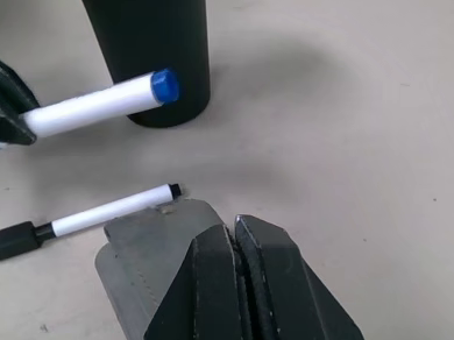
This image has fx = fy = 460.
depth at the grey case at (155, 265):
18.0 cm
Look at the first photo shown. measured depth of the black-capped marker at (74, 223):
23.8 cm
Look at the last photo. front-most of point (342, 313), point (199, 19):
Point (342, 313)
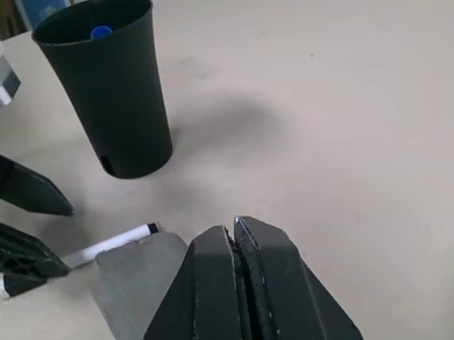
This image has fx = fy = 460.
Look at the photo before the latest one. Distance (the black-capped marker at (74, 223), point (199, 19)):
13.6 cm
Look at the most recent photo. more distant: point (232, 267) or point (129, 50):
Point (129, 50)
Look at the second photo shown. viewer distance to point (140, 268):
23.8 cm
